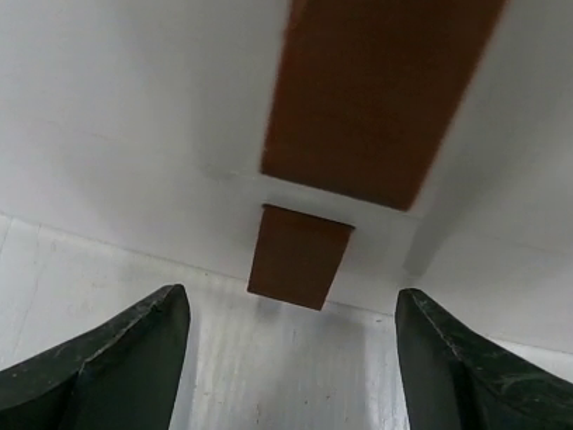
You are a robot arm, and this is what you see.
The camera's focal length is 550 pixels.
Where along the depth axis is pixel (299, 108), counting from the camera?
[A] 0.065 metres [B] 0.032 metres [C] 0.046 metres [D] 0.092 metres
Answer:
[A]
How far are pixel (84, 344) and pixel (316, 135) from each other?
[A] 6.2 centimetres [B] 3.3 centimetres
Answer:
[A]
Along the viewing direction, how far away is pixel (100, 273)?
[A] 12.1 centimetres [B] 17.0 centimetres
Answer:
[B]
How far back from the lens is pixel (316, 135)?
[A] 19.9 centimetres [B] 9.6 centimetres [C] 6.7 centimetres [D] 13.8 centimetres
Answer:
[C]
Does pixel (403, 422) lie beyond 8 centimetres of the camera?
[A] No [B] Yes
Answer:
[B]
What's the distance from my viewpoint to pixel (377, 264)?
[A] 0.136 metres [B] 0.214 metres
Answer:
[A]
